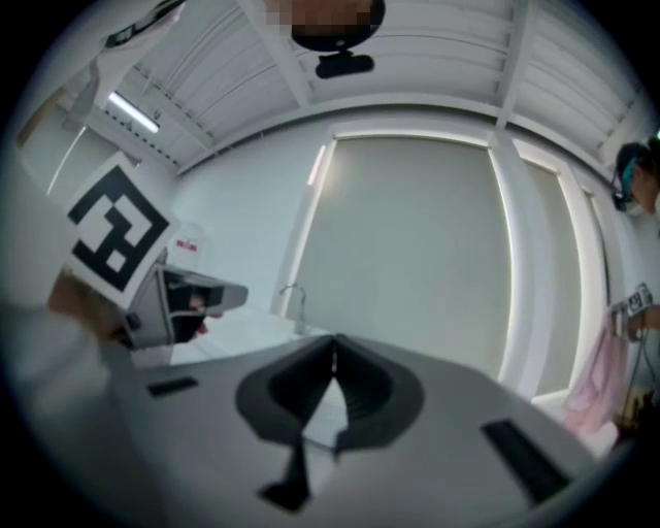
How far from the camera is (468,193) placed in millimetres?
830

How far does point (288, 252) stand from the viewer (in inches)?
38.73

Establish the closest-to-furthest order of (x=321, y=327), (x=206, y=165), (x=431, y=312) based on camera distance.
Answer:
(x=431, y=312) → (x=321, y=327) → (x=206, y=165)

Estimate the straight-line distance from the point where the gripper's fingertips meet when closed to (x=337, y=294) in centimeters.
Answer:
85.5

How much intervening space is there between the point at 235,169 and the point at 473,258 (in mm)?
2377

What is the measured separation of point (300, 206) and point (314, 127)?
3.230 feet

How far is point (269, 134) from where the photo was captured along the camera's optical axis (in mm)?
1492

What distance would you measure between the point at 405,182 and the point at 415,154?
31.9 cm

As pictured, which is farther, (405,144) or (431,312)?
(405,144)

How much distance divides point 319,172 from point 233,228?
867 mm

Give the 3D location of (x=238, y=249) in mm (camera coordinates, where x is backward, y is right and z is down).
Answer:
(-1108, -747, -91)

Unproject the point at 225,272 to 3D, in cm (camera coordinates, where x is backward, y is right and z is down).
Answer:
(-109.7, -87.0, 9.8)

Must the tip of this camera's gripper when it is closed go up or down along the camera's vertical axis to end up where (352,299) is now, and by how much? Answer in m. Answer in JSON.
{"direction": "down", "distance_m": 0.181}

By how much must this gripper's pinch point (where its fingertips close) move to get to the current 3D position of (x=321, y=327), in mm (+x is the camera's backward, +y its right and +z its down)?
(-815, -72, 364)

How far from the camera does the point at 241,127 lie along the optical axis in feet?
4.92

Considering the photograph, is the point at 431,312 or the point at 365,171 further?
the point at 365,171

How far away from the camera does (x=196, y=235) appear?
3.813ft

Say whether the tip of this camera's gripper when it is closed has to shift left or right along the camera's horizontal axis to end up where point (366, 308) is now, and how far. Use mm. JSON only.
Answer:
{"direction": "right", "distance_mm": 198}

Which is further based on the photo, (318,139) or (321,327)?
(318,139)

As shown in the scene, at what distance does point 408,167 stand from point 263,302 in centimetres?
140.4

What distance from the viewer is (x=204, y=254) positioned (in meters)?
1.26

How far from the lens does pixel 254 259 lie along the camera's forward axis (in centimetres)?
102.7

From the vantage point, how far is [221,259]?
115.4 cm

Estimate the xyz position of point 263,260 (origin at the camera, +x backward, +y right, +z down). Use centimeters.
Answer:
(-99.9, -47.7, -0.1)

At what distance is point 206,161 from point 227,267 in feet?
8.22

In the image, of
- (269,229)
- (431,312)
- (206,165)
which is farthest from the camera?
(206,165)

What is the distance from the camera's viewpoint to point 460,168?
880 mm
